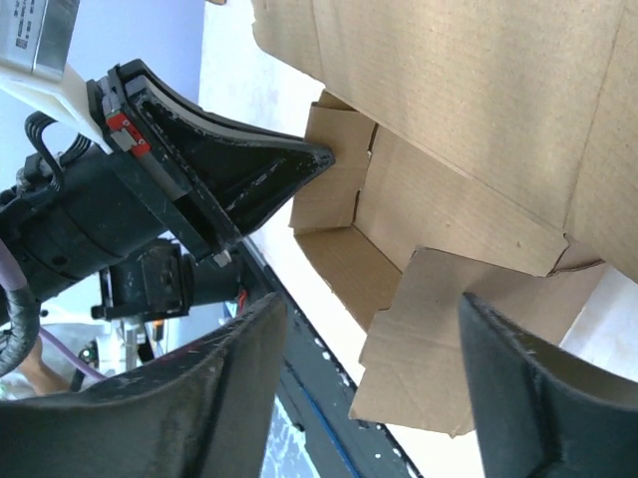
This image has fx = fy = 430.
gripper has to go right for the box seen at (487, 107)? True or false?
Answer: True
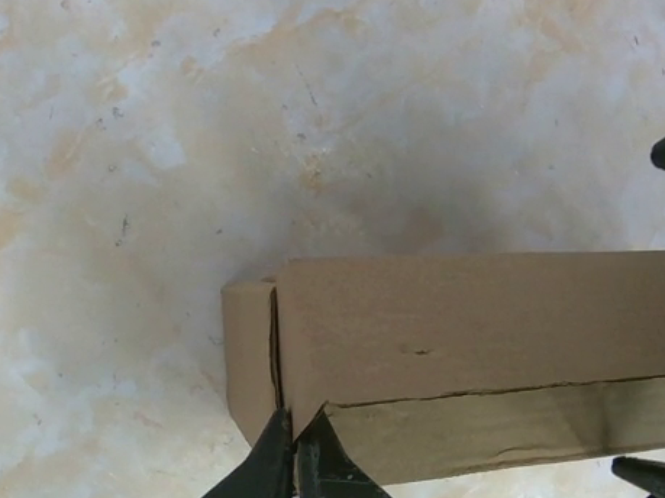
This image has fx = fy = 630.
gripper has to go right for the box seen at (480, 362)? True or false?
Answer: True
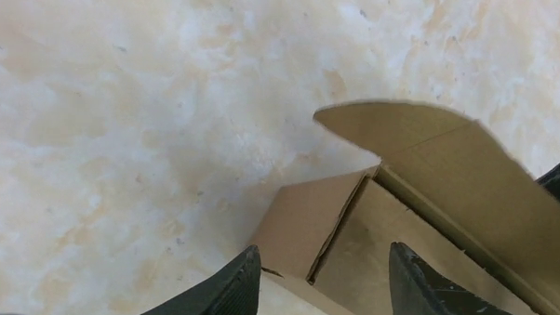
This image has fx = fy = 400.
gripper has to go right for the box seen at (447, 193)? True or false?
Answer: True
